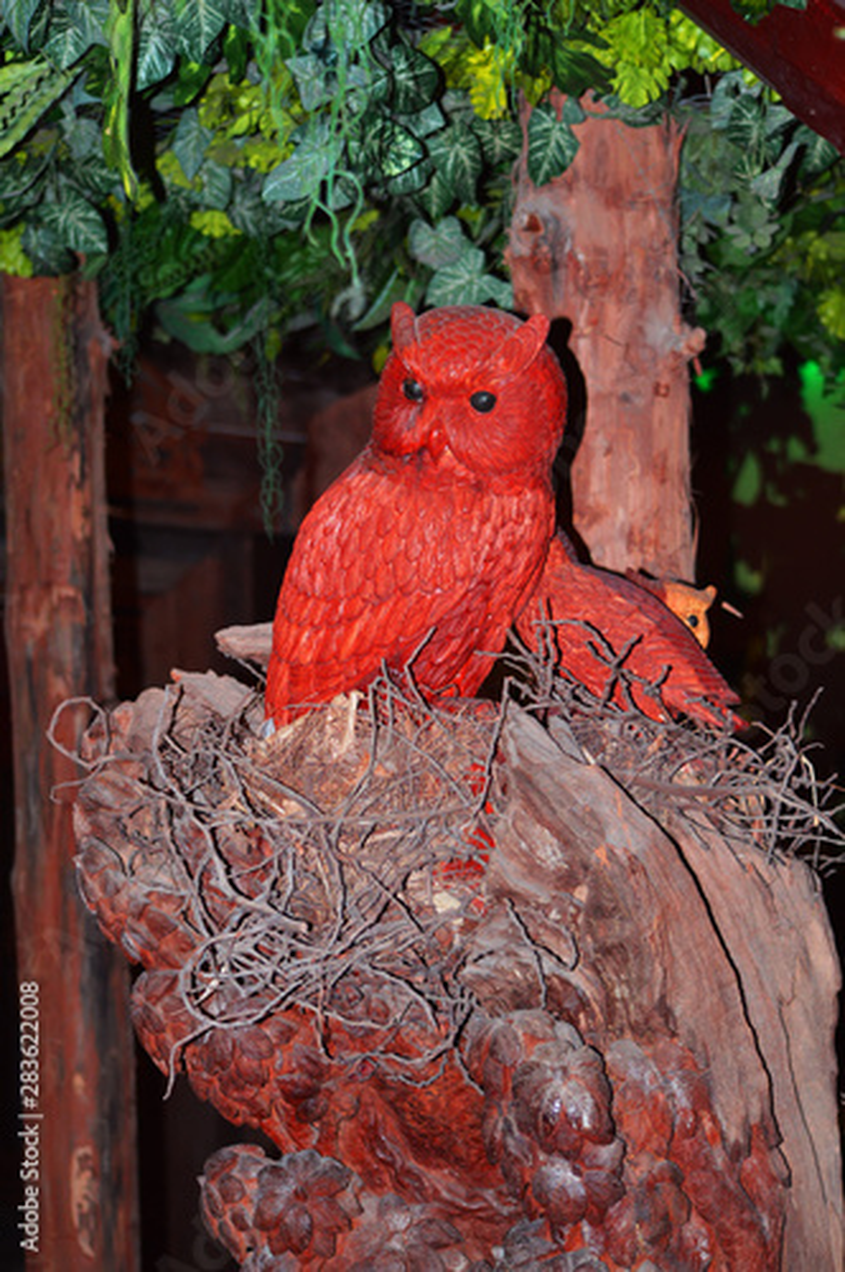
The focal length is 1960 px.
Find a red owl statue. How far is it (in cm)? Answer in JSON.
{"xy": [426, 517], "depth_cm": 160.3}
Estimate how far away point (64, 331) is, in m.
2.403
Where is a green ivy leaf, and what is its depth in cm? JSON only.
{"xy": [467, 283], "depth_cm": 207.4}
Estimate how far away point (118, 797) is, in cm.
160.2
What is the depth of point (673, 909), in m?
1.436
